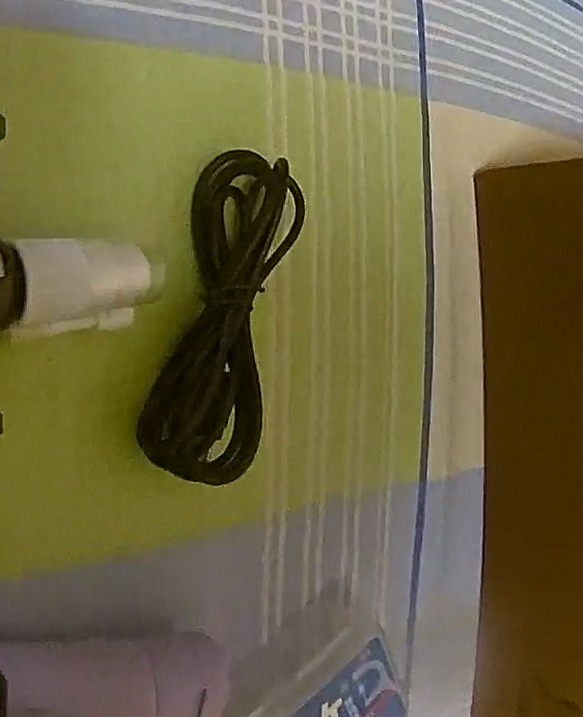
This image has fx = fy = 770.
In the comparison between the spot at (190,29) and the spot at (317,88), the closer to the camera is the spot at (190,29).
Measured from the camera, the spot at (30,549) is 197 millimetres away.
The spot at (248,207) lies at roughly 221 millimetres from the camera.
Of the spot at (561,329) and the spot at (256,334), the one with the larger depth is the spot at (561,329).
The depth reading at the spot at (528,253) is 283 millimetres.
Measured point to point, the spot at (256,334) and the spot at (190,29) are 95 millimetres apart.
